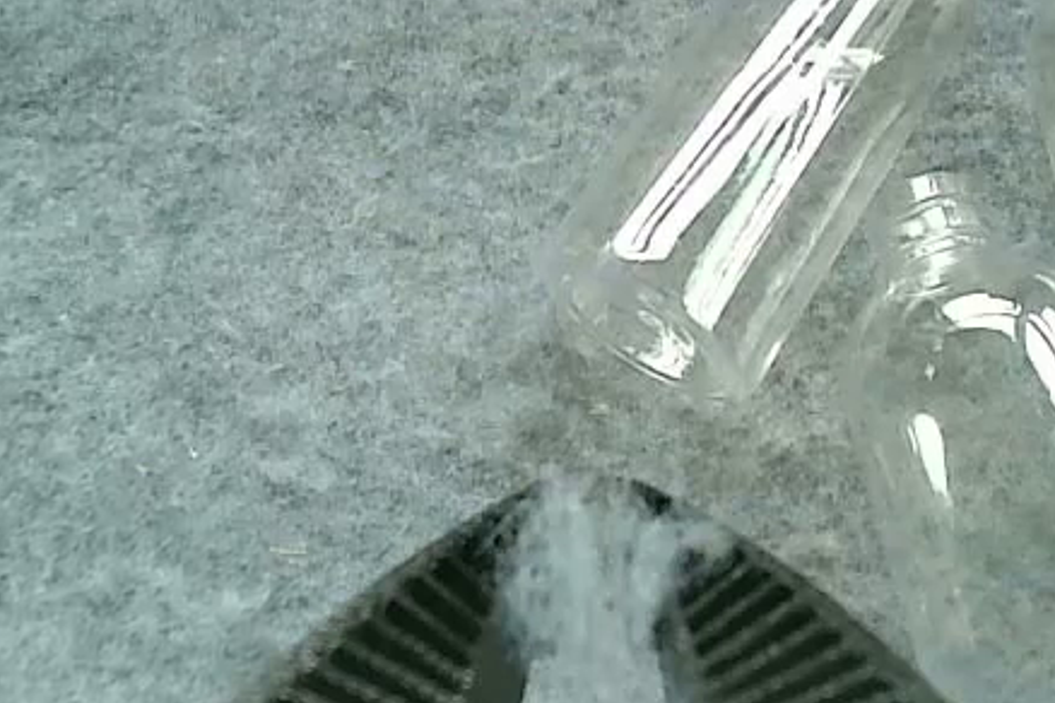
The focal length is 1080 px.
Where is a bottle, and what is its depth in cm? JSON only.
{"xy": [853, 18], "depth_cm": 18.3}
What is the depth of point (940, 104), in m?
0.21
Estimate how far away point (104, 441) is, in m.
0.20
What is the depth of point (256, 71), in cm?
22.6
